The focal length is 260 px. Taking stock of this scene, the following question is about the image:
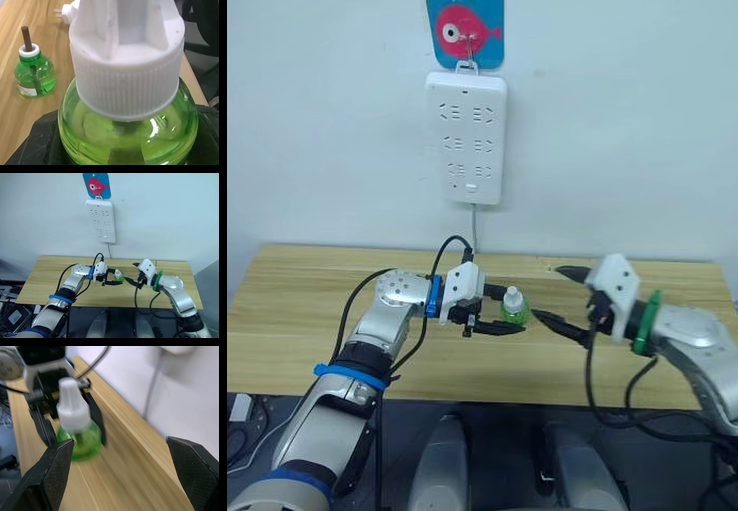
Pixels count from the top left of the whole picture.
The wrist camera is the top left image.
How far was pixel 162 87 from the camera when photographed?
62mm

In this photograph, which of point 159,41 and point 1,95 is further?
point 1,95

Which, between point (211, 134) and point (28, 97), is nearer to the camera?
point (211, 134)

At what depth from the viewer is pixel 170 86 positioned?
2.51 inches

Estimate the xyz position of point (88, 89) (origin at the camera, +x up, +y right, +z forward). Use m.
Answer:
(-0.002, -0.005, 0.064)

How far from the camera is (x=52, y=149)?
0.070 m

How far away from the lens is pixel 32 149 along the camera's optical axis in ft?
0.225

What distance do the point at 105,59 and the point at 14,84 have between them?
0.895 ft

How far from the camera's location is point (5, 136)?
0.243 metres

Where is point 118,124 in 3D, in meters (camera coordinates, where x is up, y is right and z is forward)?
(-0.011, 0.002, 0.067)

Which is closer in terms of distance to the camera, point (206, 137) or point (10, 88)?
point (206, 137)

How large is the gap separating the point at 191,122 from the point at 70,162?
3.8 centimetres

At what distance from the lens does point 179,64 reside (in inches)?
2.52

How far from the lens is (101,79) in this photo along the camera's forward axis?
0.060 metres

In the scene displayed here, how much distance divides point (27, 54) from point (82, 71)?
226mm

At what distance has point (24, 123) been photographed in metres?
0.257

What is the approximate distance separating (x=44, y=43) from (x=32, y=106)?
0.129 metres
